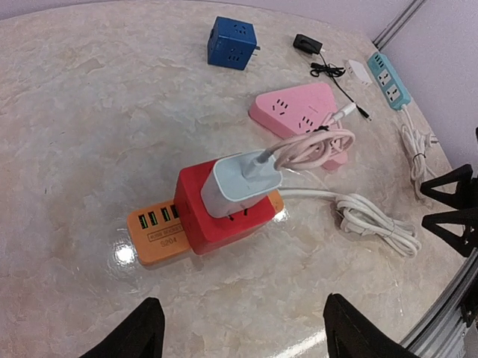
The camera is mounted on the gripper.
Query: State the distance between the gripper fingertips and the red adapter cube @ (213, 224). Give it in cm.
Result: 9.1
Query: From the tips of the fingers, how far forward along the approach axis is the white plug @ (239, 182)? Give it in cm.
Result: 7.3
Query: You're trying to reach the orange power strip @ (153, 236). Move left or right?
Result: left
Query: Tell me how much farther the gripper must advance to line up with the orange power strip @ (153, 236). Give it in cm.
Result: 11.4
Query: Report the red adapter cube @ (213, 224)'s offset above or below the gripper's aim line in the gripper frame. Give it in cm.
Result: down: 2.0
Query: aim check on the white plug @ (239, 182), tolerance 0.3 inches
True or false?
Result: false
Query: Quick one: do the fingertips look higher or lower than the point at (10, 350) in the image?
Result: higher
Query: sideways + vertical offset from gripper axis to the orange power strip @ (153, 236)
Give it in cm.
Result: left: 7.6; down: 5.4
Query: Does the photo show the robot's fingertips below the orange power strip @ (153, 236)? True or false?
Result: true
